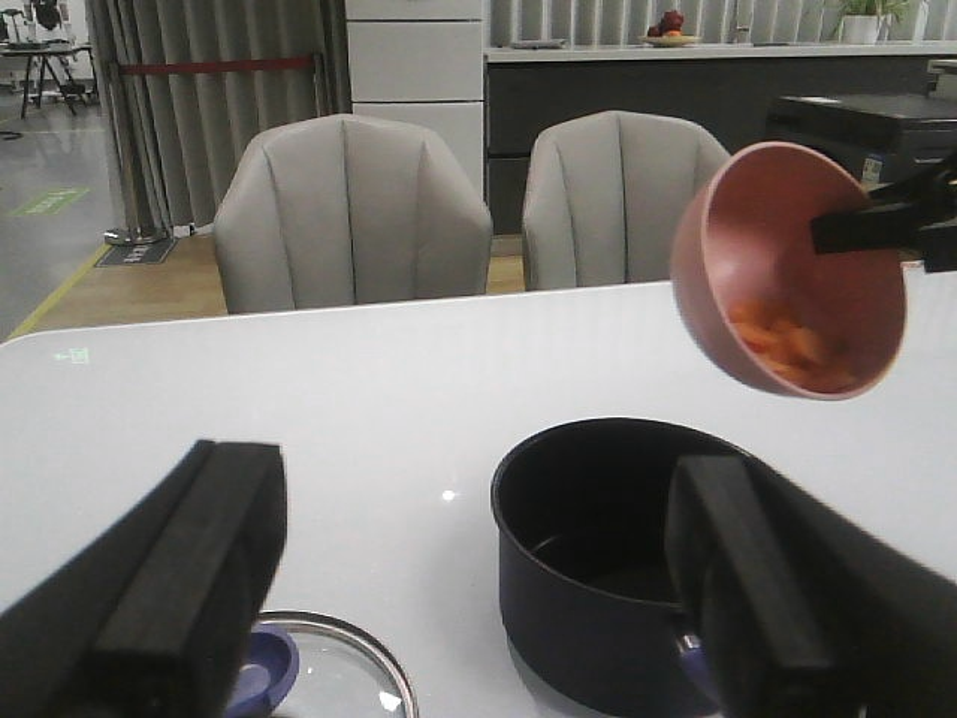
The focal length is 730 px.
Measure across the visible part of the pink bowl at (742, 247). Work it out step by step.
Real size ≈ 13.0 cm
Edge pixels: (727, 163), (847, 397)
Apparent size = sqrt((847 - 727)^2 + (397 - 163)^2) = 263 px
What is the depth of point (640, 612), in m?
0.339
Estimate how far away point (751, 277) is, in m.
0.419
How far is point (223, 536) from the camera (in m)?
0.080
